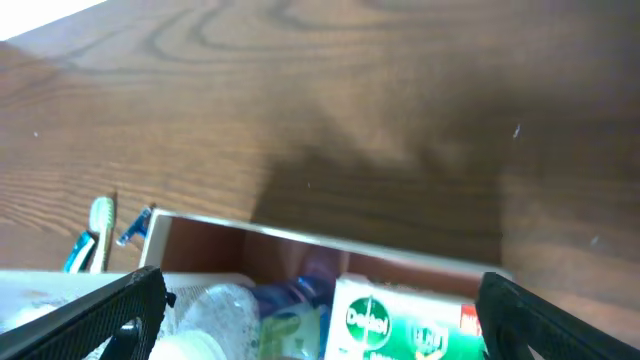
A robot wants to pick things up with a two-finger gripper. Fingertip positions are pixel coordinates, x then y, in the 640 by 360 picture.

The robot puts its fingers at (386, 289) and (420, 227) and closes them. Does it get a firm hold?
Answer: No

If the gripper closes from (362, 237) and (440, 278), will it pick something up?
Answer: Yes

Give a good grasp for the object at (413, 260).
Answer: [[380, 233], [422, 278]]

